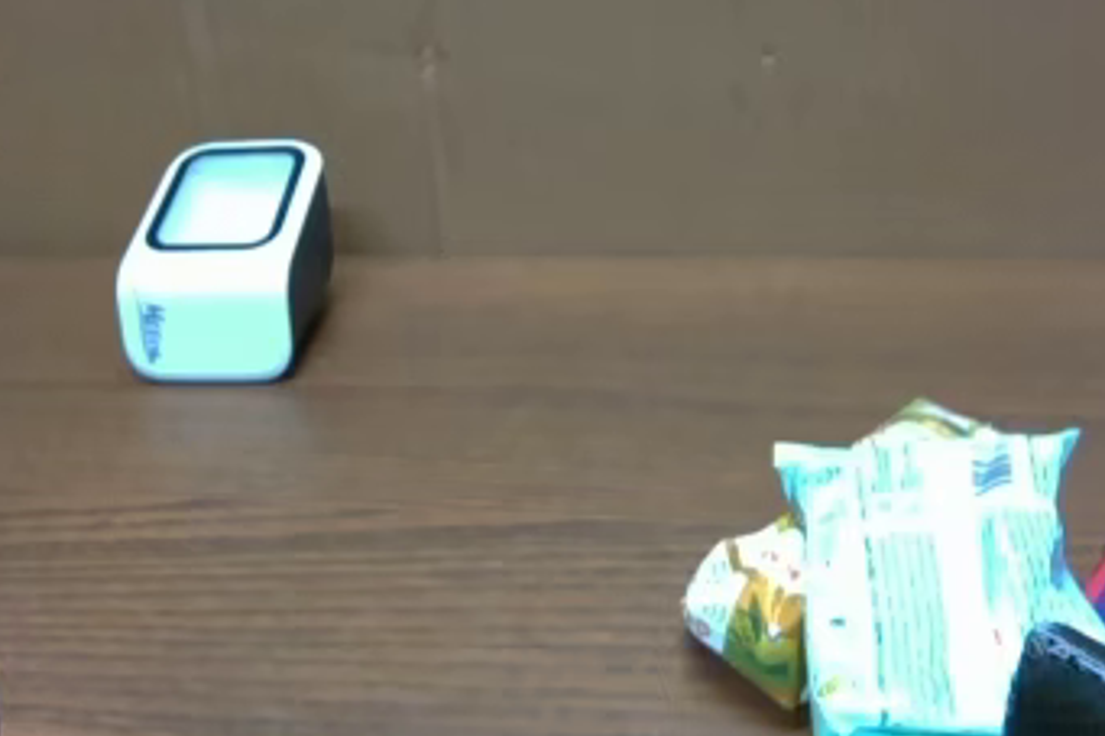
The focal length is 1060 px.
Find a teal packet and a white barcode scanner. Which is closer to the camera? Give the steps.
Teal packet: at (938, 575), depth ≈ 26.5 cm
White barcode scanner: at (225, 264), depth ≈ 52.3 cm
Compare the depths: 26.5 < 52.3
Closer to the camera: teal packet
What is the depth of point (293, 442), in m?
0.48
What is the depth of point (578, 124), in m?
0.63
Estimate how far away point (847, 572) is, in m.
0.27
